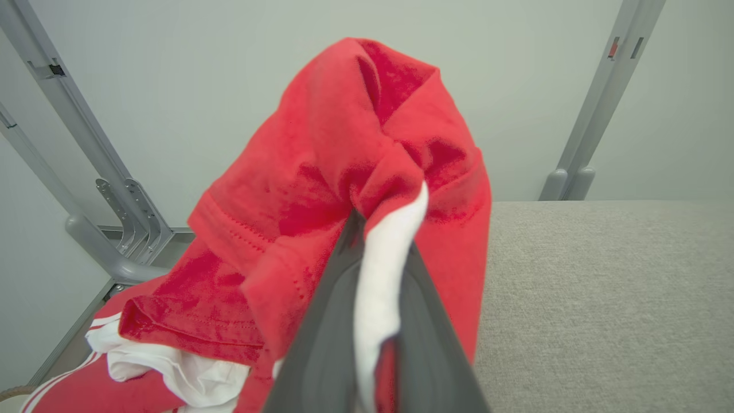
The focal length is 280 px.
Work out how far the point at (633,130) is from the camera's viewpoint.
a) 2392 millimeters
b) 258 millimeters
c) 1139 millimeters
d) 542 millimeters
d)
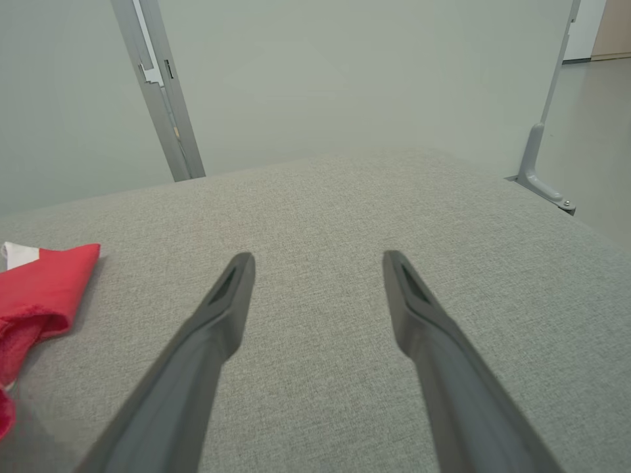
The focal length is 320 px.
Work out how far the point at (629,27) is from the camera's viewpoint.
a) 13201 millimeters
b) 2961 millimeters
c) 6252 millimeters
b)
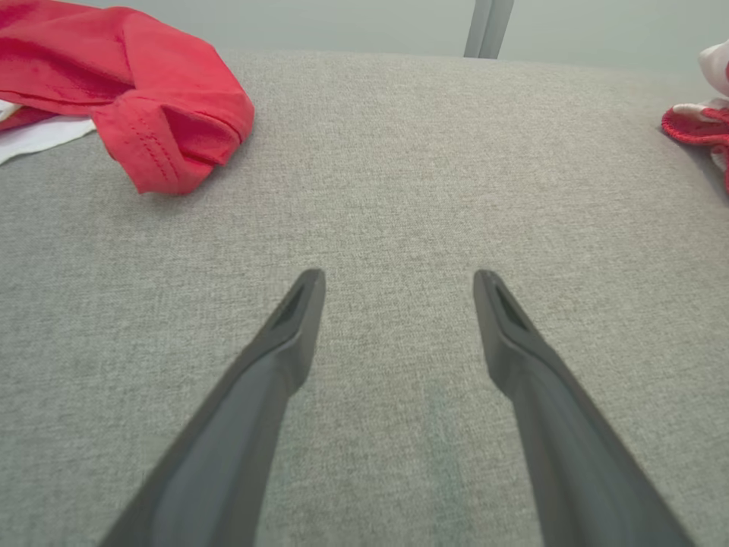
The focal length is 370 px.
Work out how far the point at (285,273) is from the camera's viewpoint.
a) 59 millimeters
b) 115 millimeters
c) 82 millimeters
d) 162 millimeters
d)
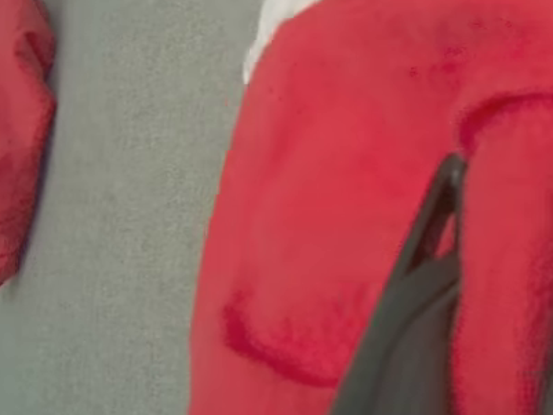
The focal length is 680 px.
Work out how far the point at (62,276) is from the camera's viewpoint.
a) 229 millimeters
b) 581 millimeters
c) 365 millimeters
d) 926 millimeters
c)
